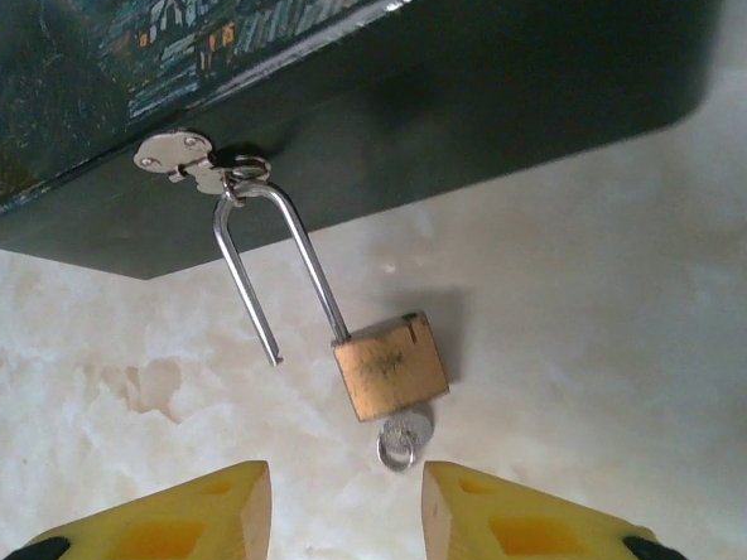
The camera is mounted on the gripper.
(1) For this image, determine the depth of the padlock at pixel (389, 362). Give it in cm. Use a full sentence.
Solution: The distance between the lens and the padlock at pixel (389, 362) is 14.6 cm.
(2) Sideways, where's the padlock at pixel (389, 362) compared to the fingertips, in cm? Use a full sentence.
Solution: The side-to-side move that centers the gripper on the padlock at pixel (389, 362) is 1.3 cm to the right.
